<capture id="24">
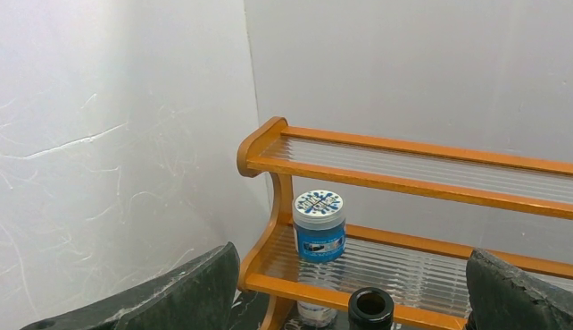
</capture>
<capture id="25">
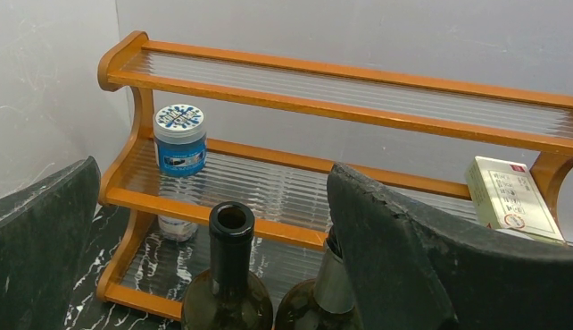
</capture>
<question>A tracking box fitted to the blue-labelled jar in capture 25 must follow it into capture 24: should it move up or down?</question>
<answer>down</answer>
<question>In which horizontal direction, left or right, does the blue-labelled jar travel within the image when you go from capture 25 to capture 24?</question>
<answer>right</answer>
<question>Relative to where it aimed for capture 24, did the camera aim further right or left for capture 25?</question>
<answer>right</answer>
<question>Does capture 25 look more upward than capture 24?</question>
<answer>no</answer>
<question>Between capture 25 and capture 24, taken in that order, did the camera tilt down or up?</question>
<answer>up</answer>
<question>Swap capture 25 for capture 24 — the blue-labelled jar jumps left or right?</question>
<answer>right</answer>
